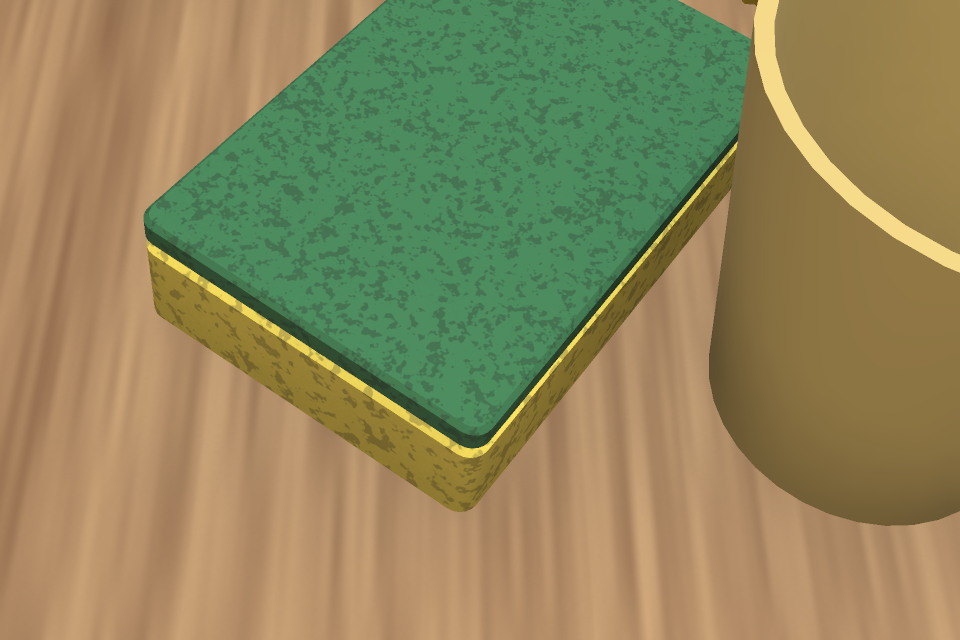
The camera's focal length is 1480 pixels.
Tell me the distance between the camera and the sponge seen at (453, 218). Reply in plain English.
It's about 25.8cm away.

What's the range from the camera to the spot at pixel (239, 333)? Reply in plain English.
Depth: 25.7cm.

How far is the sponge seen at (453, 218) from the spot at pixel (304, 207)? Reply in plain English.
About 2.6cm.

